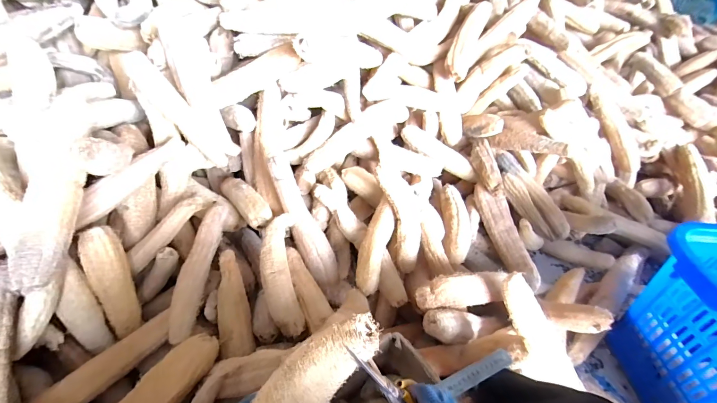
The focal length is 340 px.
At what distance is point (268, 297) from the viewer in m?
0.750

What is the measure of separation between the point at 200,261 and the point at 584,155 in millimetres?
1249

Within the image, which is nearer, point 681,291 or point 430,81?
point 681,291

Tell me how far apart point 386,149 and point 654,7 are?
1839 mm

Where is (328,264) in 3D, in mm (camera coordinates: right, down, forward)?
(-80, 164, 884)

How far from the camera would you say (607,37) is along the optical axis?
5.484 ft

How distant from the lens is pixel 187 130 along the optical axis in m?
0.881

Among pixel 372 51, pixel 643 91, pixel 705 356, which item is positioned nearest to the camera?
pixel 705 356

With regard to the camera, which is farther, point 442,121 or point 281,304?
point 442,121

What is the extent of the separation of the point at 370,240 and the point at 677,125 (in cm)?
154.0

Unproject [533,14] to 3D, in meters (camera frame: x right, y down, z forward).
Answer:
(0.753, -0.806, 1.448)

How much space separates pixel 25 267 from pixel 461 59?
1.249 meters

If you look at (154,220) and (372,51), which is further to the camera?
(372,51)

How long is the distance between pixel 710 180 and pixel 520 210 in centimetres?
84.6

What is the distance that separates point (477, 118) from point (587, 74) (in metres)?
0.596

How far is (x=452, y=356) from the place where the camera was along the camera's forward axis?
0.701 meters

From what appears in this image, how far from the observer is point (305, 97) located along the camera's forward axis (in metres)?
1.050

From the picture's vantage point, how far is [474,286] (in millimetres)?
793

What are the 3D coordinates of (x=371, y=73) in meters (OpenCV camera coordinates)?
(0.043, -0.436, 1.144)

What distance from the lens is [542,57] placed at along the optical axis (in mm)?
1469

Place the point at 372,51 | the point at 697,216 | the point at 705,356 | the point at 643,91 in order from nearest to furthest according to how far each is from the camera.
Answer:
the point at 705,356 → the point at 372,51 → the point at 697,216 → the point at 643,91

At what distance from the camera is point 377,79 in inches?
51.00

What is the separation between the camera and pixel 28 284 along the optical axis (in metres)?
0.541
